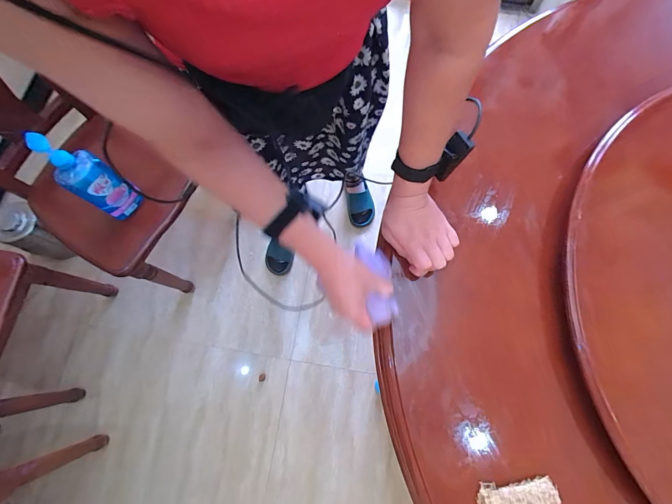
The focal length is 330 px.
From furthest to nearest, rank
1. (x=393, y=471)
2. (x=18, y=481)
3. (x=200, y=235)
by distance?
(x=200, y=235), (x=393, y=471), (x=18, y=481)

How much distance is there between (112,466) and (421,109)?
142.8cm

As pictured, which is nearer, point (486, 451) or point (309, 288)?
point (486, 451)

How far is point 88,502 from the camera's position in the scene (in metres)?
1.07

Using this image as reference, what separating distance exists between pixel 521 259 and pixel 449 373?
8.50 inches

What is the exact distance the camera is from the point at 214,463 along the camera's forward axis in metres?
1.10

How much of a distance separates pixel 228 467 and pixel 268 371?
325 mm

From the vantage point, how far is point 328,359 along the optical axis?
1.22 meters

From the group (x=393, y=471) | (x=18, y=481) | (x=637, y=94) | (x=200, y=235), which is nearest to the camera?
(x=637, y=94)

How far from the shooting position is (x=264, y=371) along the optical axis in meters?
1.19

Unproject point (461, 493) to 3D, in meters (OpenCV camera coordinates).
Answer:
(0.159, 0.307, 0.416)

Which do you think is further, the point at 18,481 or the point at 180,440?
the point at 180,440

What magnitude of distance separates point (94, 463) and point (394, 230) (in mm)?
1321

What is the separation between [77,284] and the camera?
3.641 feet

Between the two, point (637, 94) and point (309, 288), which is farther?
point (309, 288)

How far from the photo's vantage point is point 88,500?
42.29 inches

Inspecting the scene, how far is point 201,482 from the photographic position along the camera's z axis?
3.552 feet

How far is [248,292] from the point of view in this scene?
1.27 m

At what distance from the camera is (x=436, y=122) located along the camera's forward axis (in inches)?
15.08

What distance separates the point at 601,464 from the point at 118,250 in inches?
44.33

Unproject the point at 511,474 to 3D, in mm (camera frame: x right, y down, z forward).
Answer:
(228, 290, 425)

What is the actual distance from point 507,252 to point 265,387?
3.220ft

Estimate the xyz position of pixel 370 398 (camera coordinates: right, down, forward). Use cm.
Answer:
(12.4, 52.2, 116.2)
